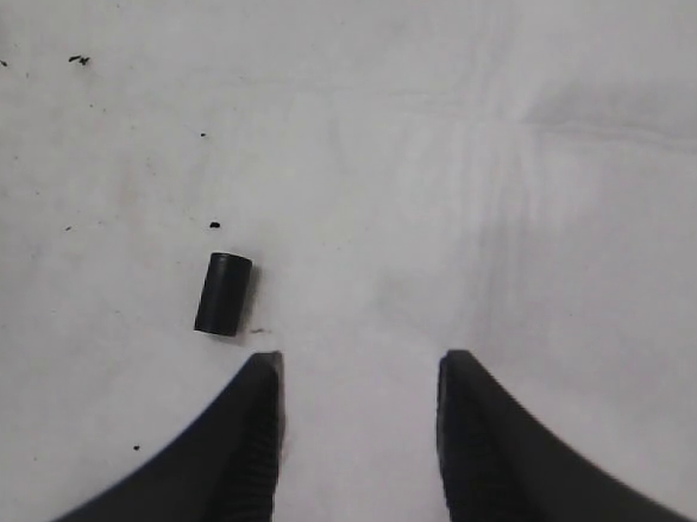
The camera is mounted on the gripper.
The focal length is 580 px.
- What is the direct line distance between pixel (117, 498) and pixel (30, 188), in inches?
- roughly 9.7 inches
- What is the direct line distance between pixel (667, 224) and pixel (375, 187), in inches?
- roughly 5.2 inches
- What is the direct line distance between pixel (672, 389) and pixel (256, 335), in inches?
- roughly 7.0 inches
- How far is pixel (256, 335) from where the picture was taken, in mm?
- Depth: 259 millimeters.
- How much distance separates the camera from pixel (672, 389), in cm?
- Depth: 24.6 centimeters.
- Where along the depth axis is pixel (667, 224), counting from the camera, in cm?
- Depth: 25.7 centimeters.
